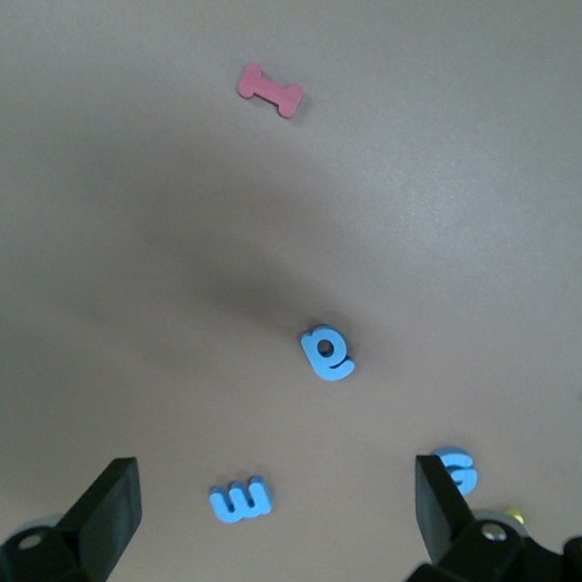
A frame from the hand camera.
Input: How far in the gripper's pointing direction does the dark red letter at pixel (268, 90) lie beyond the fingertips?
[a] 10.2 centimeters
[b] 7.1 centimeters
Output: a
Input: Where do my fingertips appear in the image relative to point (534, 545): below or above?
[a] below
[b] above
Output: b
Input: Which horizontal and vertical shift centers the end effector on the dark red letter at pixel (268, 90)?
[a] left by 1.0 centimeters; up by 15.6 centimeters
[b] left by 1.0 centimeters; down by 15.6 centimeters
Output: a
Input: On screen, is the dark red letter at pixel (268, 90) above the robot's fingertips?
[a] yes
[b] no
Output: a
